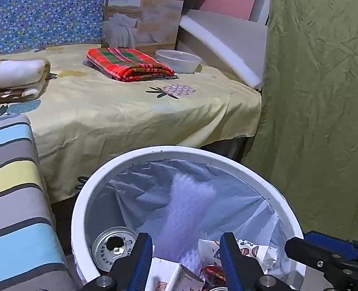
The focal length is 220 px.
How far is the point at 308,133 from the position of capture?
79.9 cm

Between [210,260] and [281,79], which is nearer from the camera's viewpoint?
[210,260]

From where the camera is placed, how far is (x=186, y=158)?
12.07 inches

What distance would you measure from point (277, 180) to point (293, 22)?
2.312 ft

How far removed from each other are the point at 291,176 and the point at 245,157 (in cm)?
23.1

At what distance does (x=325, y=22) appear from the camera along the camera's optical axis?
636 mm

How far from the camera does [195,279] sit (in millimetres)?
181

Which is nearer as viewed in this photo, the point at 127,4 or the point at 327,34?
the point at 327,34

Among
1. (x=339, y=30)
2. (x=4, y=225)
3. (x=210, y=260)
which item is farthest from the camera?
(x=339, y=30)

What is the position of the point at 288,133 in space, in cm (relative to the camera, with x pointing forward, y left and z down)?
(86.3, -45.8, -6.1)

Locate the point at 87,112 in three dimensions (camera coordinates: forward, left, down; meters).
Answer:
(0.517, 0.224, -0.087)

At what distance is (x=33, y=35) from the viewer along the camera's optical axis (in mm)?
988

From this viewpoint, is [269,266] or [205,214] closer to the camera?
[269,266]

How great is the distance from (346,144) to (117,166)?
2.708 ft

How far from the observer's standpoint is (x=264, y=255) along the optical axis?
0.195m

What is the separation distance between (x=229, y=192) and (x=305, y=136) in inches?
26.89

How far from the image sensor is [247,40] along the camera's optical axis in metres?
0.950

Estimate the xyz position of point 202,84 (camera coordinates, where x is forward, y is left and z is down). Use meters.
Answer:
(0.909, -0.094, -0.259)

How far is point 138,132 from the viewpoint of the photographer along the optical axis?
0.581 meters

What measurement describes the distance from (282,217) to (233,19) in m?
1.056

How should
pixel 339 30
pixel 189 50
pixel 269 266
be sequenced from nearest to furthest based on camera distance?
pixel 269 266 → pixel 339 30 → pixel 189 50

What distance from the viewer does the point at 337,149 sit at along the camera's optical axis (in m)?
0.713

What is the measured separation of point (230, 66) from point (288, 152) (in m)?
0.490
